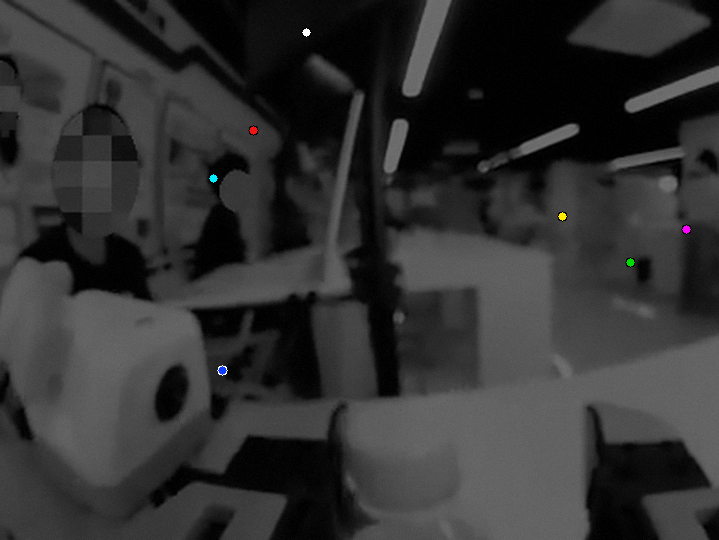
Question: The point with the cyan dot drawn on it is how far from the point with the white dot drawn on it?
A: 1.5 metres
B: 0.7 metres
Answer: A

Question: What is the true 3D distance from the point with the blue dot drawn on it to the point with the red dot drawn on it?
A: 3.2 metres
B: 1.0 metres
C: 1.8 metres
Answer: A

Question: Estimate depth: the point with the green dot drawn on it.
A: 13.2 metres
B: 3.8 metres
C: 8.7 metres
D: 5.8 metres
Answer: B

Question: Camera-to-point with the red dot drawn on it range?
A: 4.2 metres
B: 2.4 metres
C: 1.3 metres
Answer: A

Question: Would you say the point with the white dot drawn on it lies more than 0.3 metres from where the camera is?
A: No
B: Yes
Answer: B

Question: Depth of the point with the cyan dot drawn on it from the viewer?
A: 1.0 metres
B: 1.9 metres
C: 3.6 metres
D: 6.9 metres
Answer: B

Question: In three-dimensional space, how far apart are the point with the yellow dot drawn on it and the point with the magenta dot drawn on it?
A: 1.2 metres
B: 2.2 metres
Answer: B

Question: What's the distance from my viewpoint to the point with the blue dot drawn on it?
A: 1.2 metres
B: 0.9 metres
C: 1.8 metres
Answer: C

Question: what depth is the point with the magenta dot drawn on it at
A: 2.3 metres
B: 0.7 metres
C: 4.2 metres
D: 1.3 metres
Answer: A

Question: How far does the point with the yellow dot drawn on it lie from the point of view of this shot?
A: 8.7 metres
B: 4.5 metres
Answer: B

